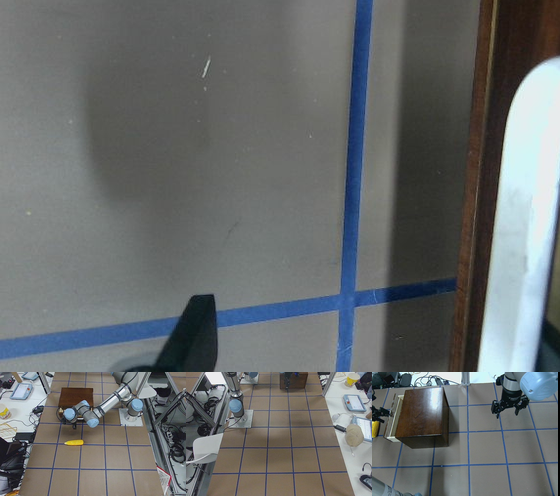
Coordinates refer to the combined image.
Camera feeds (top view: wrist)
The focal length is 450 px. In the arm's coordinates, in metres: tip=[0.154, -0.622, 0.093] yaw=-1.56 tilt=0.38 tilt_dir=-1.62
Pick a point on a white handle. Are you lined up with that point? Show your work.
White handle: pixel (529, 217)
Going straight down, the gripper lands at: (275, 223)
Gap right in the picture ≈ 0.038 m
Gap up in the picture ≈ 0.037 m
Picture right, in the arm's axes = (cos(yaw), sin(yaw)) = (cos(-1.56), sin(-1.56)) = (0.011, -1.000)
Picture up, in the arm's axes = (-sin(yaw), cos(yaw)) = (1.000, 0.011)
Move = gap right × picture right + gap up × picture up = 0.038 × (0.011, -1.000) + 0.037 × (1.000, 0.011) = (0.037, -0.038) m
Goal = tip + move = (0.154, -0.622) + (0.037, -0.038) = (0.191, -0.660) m
Length of the move = √(0.037² + (-0.038)²) = 0.053 m
Lined up (within 0.02 m)? 0.053 ≥ 0.02, so no
